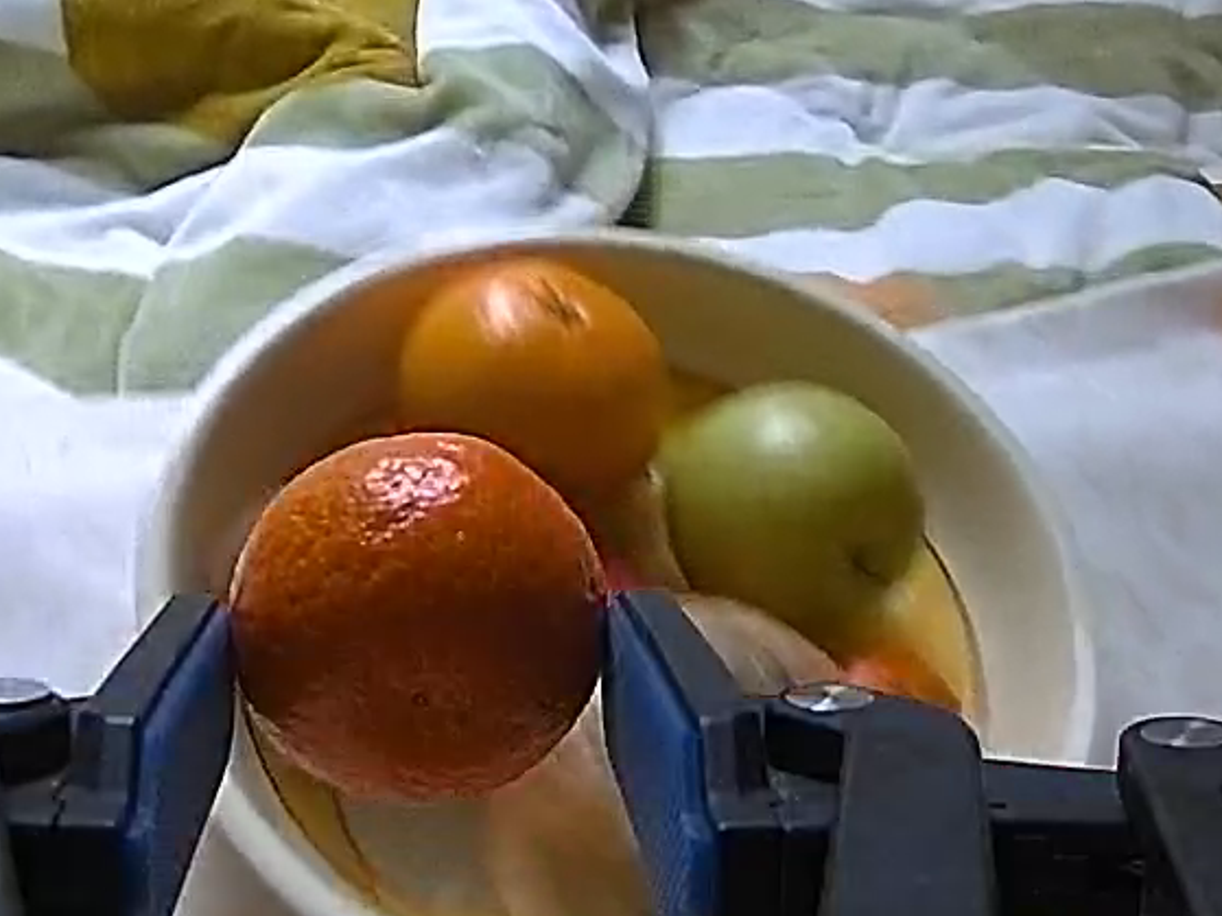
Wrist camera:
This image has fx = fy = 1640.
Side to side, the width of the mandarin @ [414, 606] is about 33 mm.
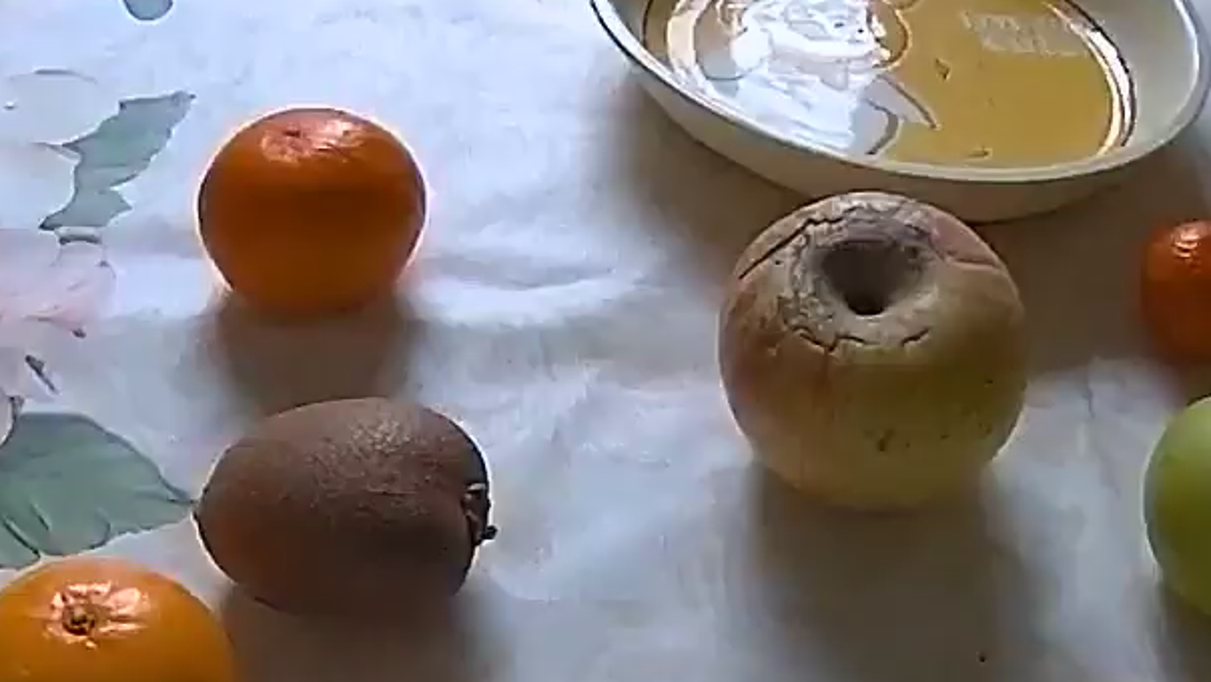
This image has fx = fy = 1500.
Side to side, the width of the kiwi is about 61 mm.
